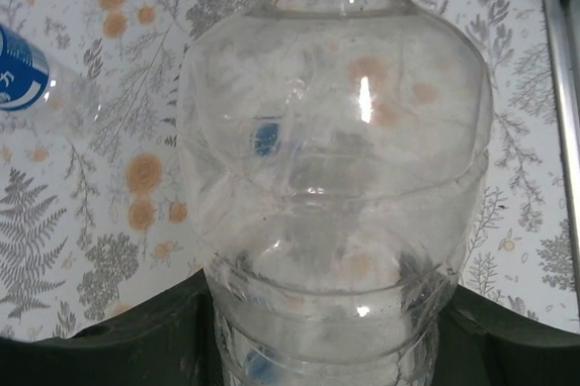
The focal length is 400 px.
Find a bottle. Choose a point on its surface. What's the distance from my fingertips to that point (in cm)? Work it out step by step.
Where the fingertips would meet: at (323, 258), depth ≈ 14.9 cm
Bottle: at (336, 103), depth ≈ 35.3 cm
Forward = object depth − fingertip depth = 35.3 − 14.9 = 20.4 cm
Right of the fingertips ≈ 1.3 cm
Down from the fingertips ≈ -11.2 cm
Straight-line distance = √(forward² + right² + down²) = √(20.4² + 1.3² + (-11.2)²) = 23.3 cm
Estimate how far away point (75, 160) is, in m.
0.407
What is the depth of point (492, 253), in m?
0.309
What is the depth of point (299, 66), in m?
0.361
